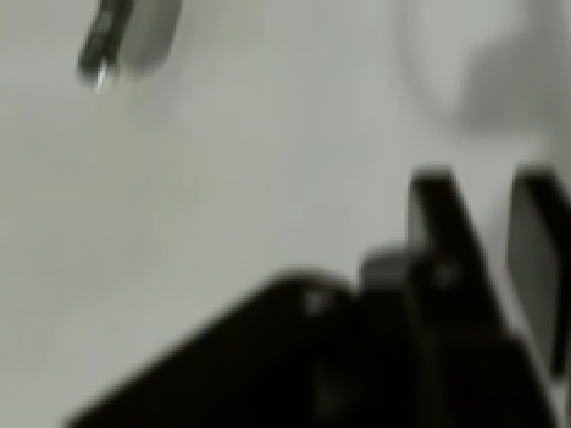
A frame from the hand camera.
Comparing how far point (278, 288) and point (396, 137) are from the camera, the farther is point (396, 137).
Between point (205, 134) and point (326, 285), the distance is 37.3 cm.
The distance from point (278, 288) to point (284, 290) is 0.1 cm.
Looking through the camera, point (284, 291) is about 12.3 cm away.
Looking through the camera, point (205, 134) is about 49.2 cm away.
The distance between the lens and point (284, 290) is 12.3 cm.
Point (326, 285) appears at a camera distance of 12.6 cm.
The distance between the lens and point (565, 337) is 14.6 cm.
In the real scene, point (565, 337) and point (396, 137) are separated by 35.9 cm, point to point.
